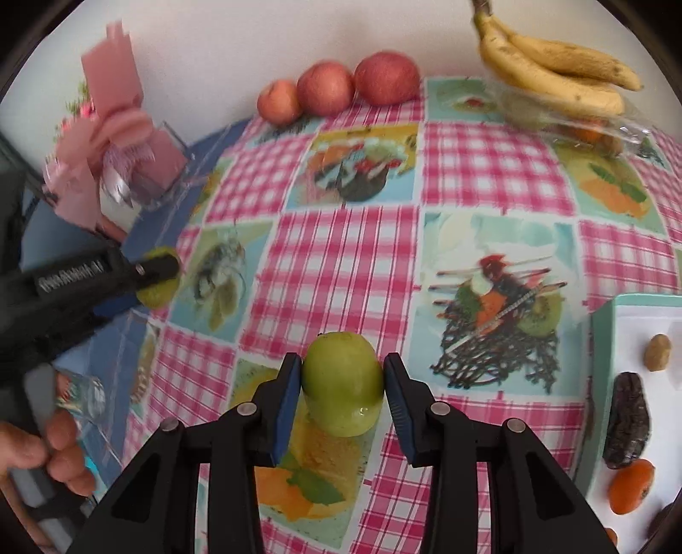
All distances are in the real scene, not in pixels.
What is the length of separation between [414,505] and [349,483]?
0.041 m

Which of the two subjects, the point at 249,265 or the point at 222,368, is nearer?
the point at 222,368

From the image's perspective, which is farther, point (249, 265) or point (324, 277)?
point (249, 265)

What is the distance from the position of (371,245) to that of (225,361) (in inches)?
5.69

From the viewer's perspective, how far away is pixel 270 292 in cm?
19.9

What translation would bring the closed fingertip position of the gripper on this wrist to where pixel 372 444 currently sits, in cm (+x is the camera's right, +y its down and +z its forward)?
(1.8, 5.1, 0.4)

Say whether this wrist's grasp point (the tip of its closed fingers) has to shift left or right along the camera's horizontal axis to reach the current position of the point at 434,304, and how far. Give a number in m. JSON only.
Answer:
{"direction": "right", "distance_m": 0.056}

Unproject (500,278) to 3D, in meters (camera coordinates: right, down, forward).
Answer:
(0.099, -0.009, 0.140)

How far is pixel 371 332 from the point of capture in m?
0.159

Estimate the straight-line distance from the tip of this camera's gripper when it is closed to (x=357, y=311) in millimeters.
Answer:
47

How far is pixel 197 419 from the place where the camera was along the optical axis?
181 mm

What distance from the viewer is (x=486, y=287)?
142mm

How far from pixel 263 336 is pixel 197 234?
0.581 ft

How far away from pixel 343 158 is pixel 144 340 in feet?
1.003

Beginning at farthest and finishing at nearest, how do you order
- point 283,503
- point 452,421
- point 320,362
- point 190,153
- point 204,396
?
point 190,153 > point 204,396 > point 283,503 > point 320,362 > point 452,421

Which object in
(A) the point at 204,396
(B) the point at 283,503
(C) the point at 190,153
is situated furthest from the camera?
(C) the point at 190,153

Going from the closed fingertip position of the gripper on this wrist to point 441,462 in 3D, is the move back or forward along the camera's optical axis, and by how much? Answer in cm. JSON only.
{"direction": "back", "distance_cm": 7.7}

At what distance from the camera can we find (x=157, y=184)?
34.0 centimetres

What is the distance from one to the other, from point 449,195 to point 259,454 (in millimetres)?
188

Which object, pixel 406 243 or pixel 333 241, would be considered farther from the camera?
pixel 333 241

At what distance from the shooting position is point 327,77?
0.229 m

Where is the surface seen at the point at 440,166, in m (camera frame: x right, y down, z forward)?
(0.081, -0.102, 0.182)

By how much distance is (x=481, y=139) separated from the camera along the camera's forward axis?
0.179 metres

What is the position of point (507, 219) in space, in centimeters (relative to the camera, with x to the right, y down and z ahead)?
(11.4, -5.0, 14.7)

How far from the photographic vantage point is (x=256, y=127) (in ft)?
1.132

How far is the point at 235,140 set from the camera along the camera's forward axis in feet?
1.157

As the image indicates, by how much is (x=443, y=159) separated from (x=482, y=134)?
0.191ft
